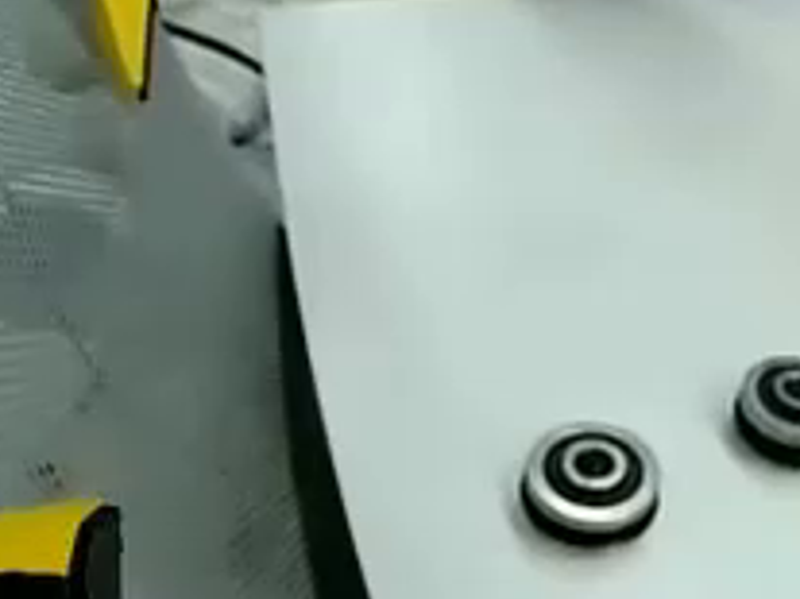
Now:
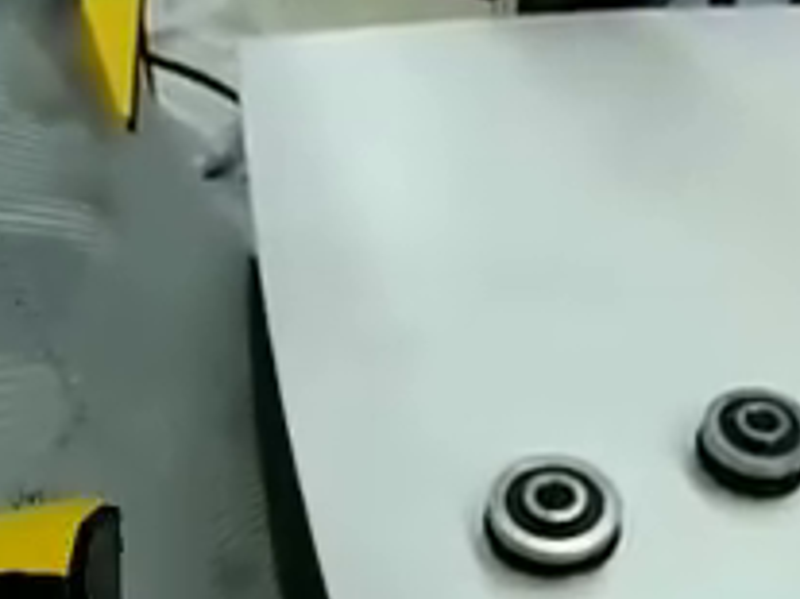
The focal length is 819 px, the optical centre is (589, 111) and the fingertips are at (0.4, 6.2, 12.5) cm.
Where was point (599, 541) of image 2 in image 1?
[637, 510]
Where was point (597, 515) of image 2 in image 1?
[635, 484]
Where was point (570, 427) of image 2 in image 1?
[606, 394]
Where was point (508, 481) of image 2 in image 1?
[546, 448]
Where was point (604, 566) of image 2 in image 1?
[642, 535]
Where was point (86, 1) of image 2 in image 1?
out of view
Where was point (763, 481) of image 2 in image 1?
out of view
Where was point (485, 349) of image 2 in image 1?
[518, 316]
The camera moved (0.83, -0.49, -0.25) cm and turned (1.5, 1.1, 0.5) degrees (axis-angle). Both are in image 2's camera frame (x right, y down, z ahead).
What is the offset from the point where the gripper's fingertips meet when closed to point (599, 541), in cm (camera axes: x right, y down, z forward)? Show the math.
In image 1: (637, 510)
Lens distortion: too large to triangulate
Depth by eye ≈ 22.5 cm
Right of the camera ≈ 0.3 cm
Down from the camera ≈ 13.1 cm
Offset = (right, down, depth) − fingertips = (0.3, 13.1, 22.5) − (0.4, 6.2, 12.5) = (-0.1, 6.9, 10.0) cm
Would closing now pinch that exact spot? no
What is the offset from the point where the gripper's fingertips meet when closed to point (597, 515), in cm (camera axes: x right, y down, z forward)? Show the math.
In image 1: (635, 484)
Lens distortion: too large to triangulate
Depth by eye ≈ 23.2 cm
Right of the camera ≈ 0.2 cm
Down from the camera ≈ 12.6 cm
Offset = (right, down, depth) − fingertips = (0.2, 12.6, 23.2) − (0.4, 6.2, 12.5) = (-0.2, 6.4, 10.7) cm
Would closing now pinch that exact spot? no
